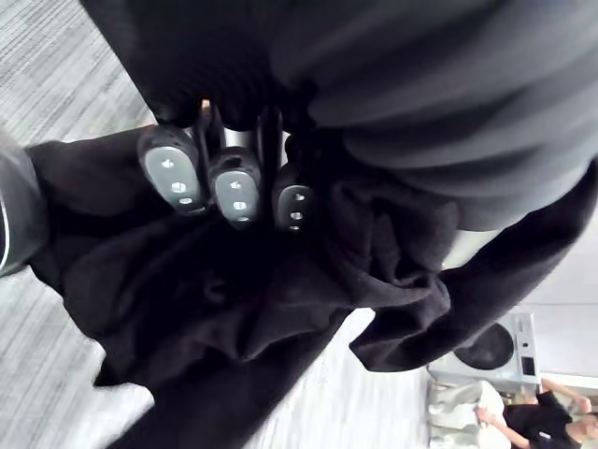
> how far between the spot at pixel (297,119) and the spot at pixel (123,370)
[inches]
4.1 in or so.
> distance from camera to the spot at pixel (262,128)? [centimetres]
The depth is 8.3 cm.
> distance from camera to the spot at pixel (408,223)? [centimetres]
I'd estimate 6.9 cm.
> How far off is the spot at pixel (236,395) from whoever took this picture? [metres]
I'd estimate 0.101 m.
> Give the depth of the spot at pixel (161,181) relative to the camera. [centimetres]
Looks like 8.6 cm.
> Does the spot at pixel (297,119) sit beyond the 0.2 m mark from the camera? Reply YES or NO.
NO
